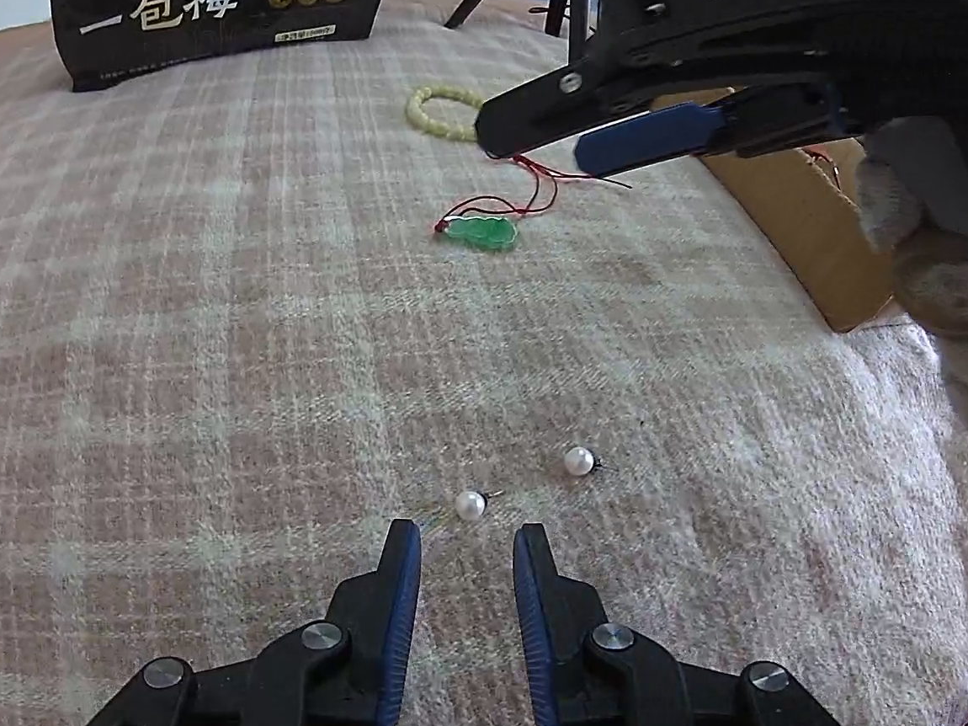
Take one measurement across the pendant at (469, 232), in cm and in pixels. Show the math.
True size ≈ 3.1 cm
Edges: (442, 230), (517, 236)
Apparent size = √((517 − 442)² + (236 − 230)²) = 75 px
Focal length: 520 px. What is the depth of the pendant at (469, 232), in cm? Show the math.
Depth = focal length × true size / apparent size = 520 × 3.1 / 75 = 21.5 cm
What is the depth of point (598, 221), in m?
0.230
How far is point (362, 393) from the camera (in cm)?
15.9
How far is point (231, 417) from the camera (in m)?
0.145
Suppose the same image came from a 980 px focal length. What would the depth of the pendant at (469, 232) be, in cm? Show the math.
Depth = focal length × true size / apparent size = 980 × 3.1 / 75 = 40.5 cm
